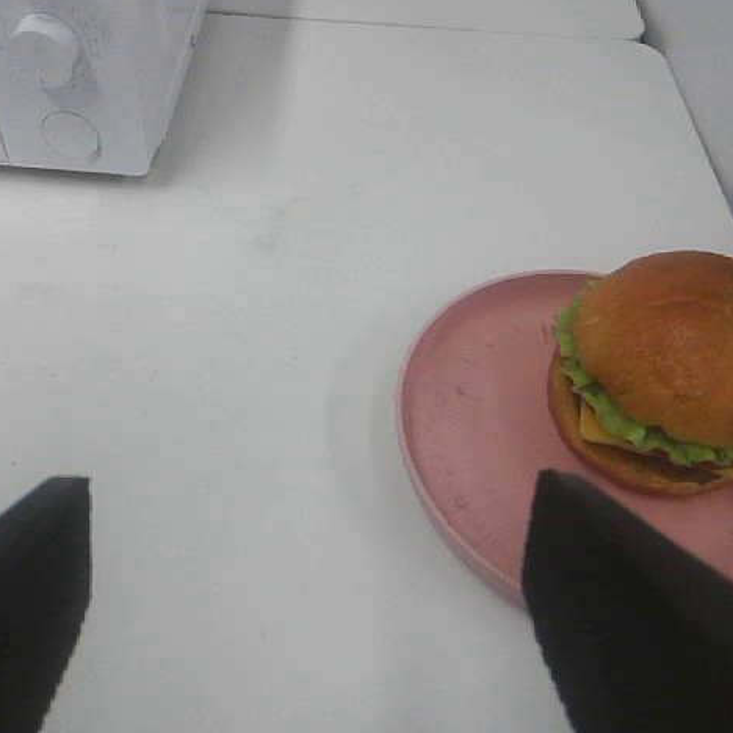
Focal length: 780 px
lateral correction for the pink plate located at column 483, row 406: 97 mm right
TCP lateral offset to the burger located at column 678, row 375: 161 mm right
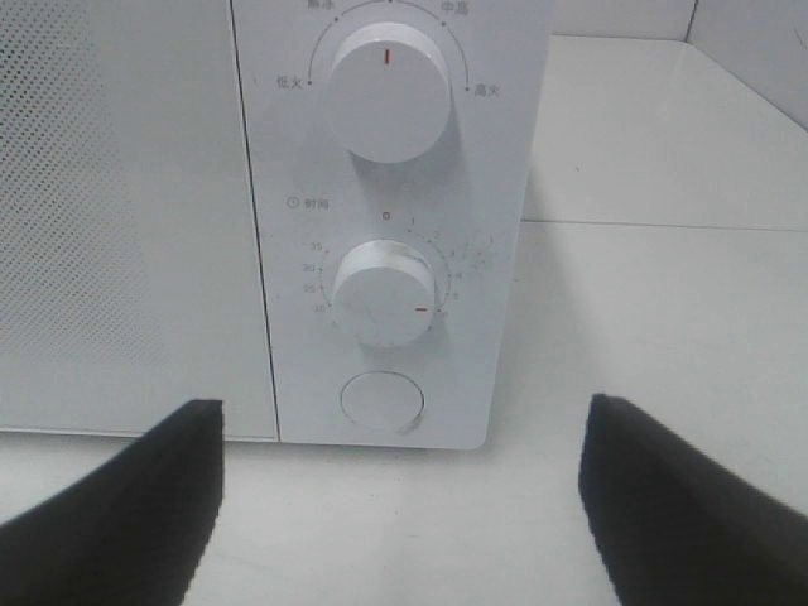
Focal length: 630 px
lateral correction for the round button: 7 mm left
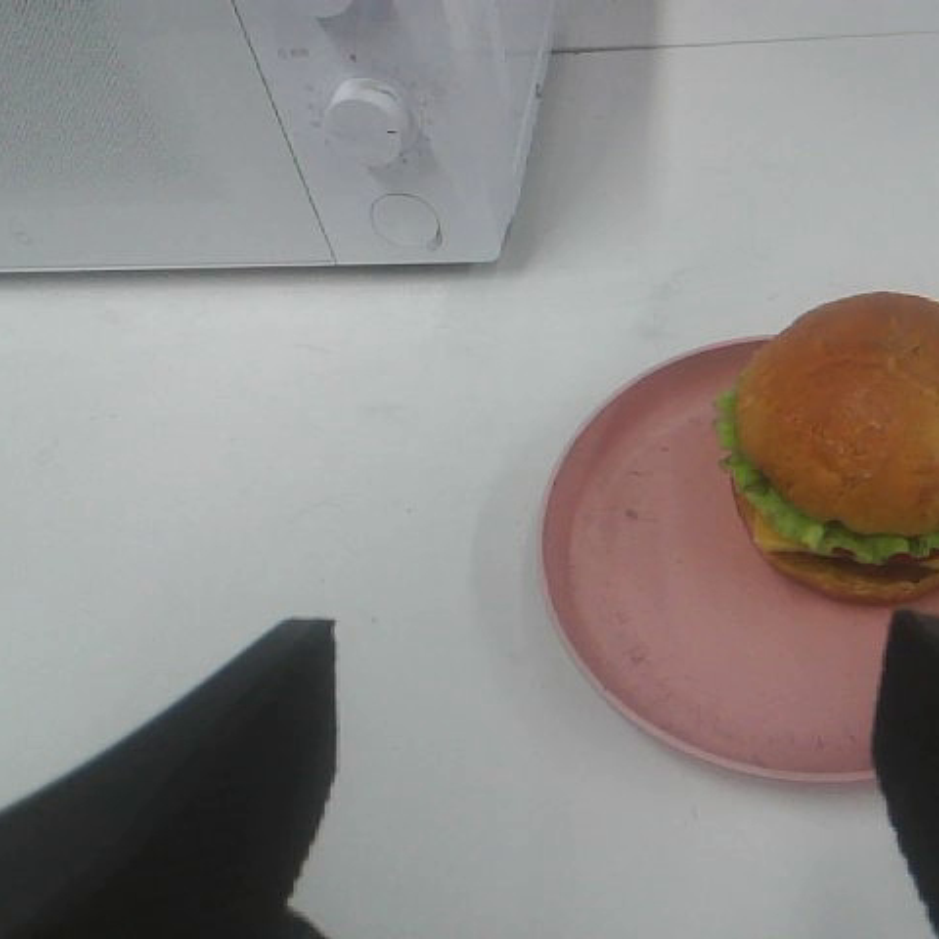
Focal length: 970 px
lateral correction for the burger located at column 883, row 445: 96 mm right
